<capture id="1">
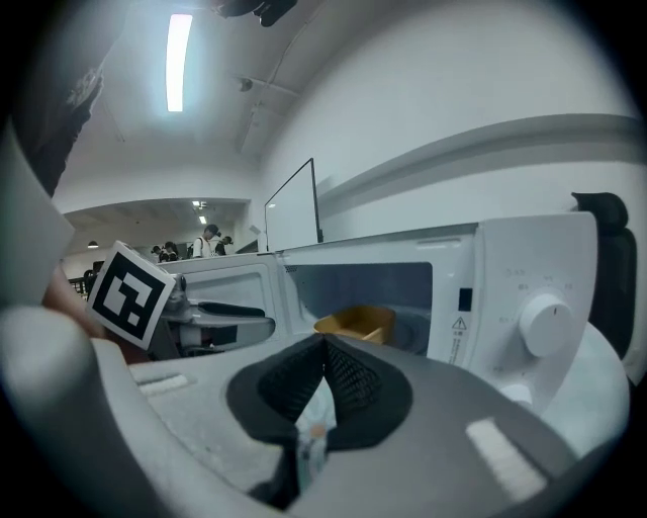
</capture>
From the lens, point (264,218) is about 273.5 cm away.
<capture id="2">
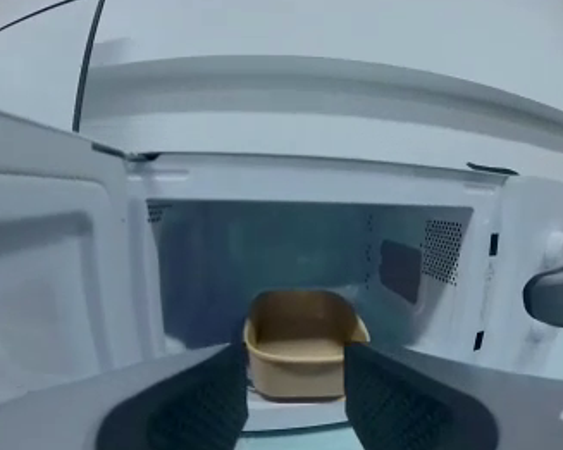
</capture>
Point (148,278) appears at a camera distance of 19.2 cm.
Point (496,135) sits 96.7 cm from the camera.
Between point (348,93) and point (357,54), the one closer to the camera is point (357,54).
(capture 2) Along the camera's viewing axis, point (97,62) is 81.1 cm out.
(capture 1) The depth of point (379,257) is 17.3 cm.
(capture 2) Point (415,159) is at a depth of 98.1 cm.
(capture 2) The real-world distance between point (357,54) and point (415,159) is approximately 48.1 cm.
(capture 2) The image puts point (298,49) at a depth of 81.4 cm.
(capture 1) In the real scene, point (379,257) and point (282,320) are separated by 27.2 cm, point to point.
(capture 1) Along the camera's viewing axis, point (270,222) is 187.3 cm out.
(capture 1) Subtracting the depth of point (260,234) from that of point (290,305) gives -245.9 cm.
